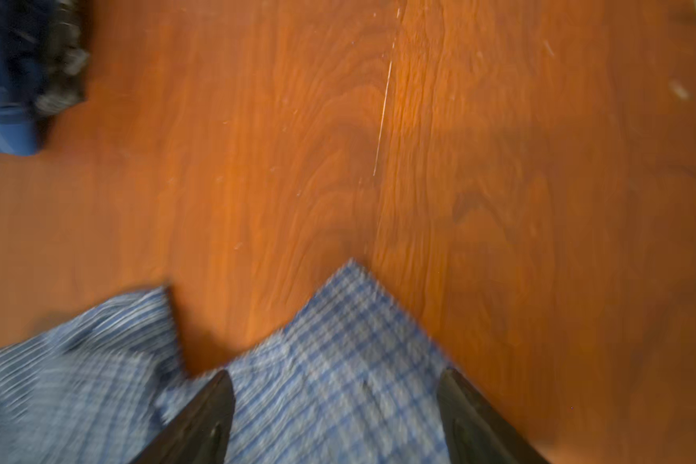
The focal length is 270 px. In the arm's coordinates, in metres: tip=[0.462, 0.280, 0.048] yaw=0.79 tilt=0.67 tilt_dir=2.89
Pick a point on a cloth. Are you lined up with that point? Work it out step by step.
Cloth: at (336, 409)
Going straight down, the gripper lands at: (360, 359)
Gap right in the image: about -0.011 m
Gap up in the image: about -0.021 m
Image right, in the arm's axes = (cos(yaw), sin(yaw)) = (cos(0.79), sin(0.79)) = (0.704, 0.710)
Image up, in the arm's axes = (-sin(yaw), cos(yaw)) = (-0.710, 0.704)
Move = gap right * image right + gap up * image up = -0.011 * (0.704, 0.710) + (-0.021) * (-0.710, 0.704) = (0.007, -0.023) m
Goal = tip + move = (0.462, 0.280) + (0.007, -0.023) = (0.469, 0.257) m
Distance to move = sqrt(0.007^2 + (-0.023)^2) = 0.024 m
Lined up (within 0.02 m)? 0.024 >= 0.02, so no
